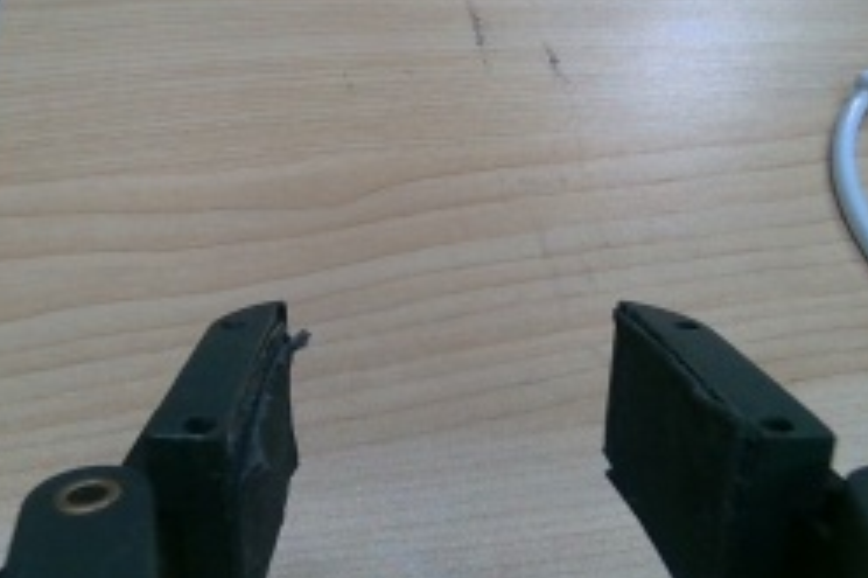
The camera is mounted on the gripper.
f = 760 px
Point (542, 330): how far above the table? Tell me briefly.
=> Measured up from the table, point (542, 330) is at 0.000 metres.
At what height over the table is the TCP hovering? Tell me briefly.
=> The fingertips are 0.057 metres off the table.
